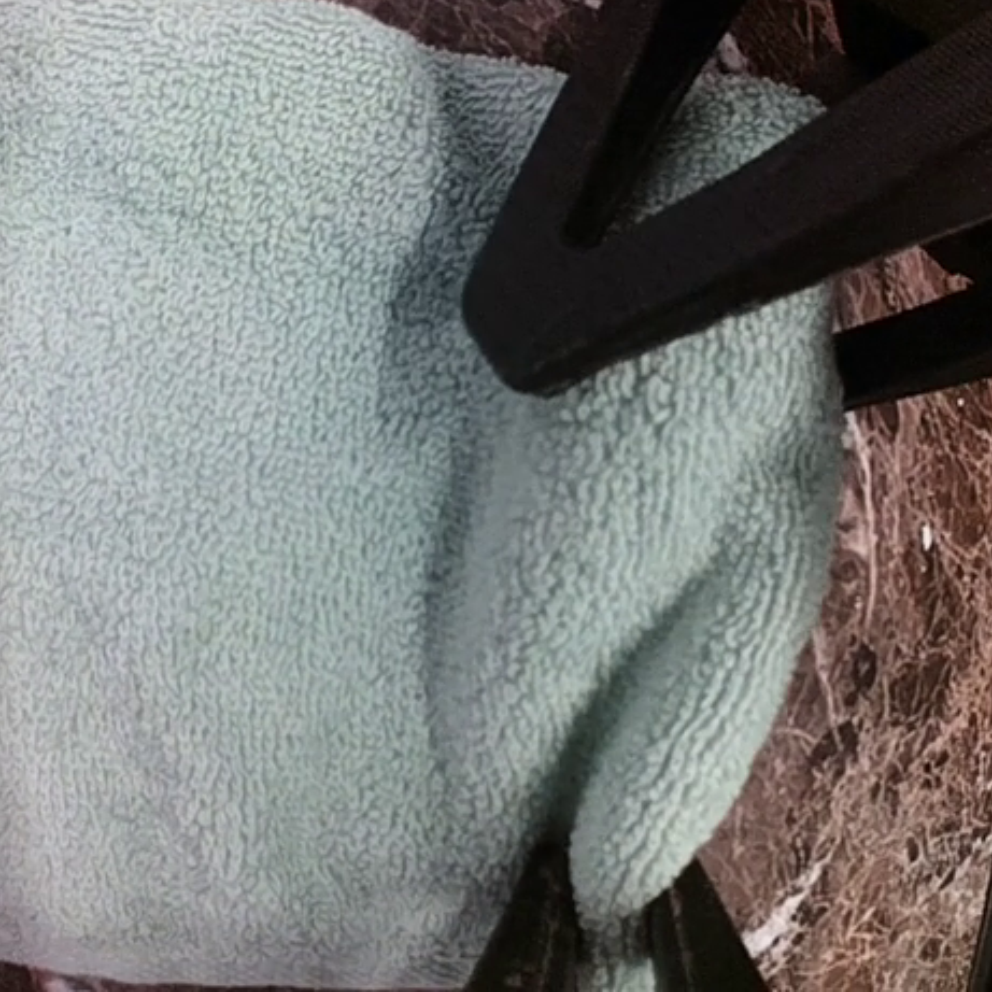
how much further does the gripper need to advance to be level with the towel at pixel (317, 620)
Approx. 1.4 cm.

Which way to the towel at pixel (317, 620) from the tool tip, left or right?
Left.

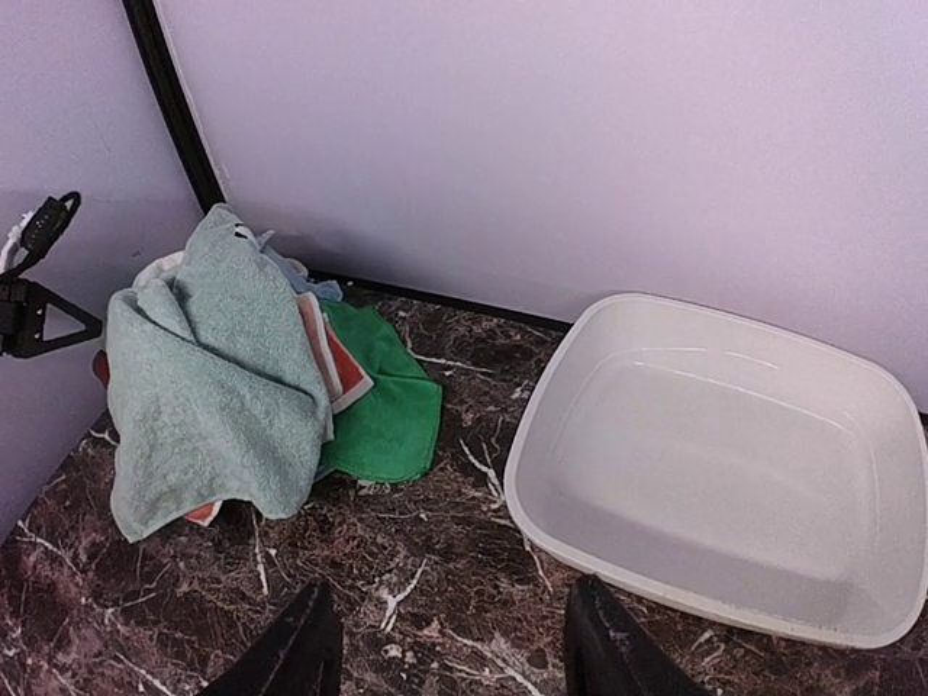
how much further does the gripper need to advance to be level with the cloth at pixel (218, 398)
Approx. 22.8 cm.

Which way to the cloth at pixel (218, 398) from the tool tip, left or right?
Left.

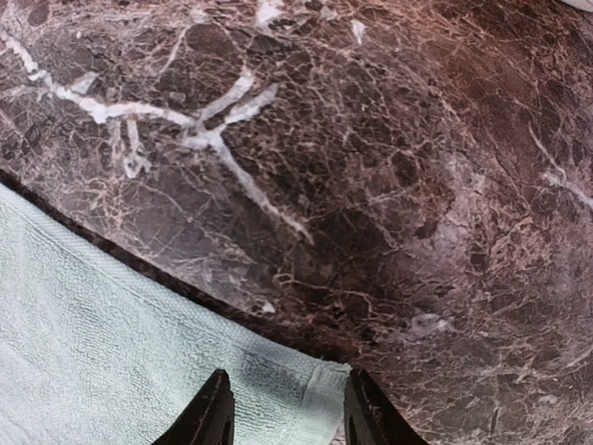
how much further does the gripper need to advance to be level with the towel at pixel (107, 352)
Approx. 1.3 cm.

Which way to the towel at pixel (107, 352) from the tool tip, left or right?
Left.

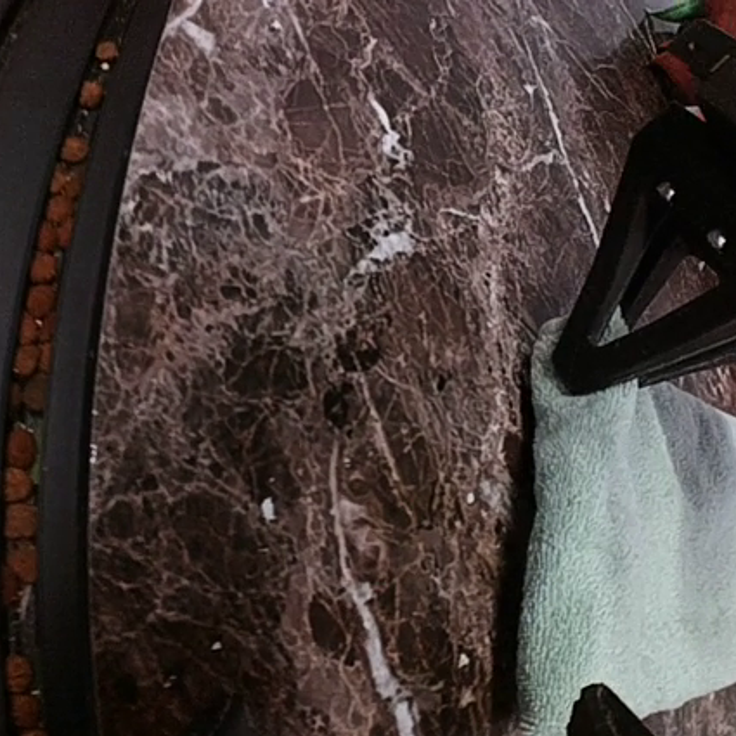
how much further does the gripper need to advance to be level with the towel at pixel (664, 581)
Approx. 9.5 cm.

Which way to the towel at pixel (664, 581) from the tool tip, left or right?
Right.

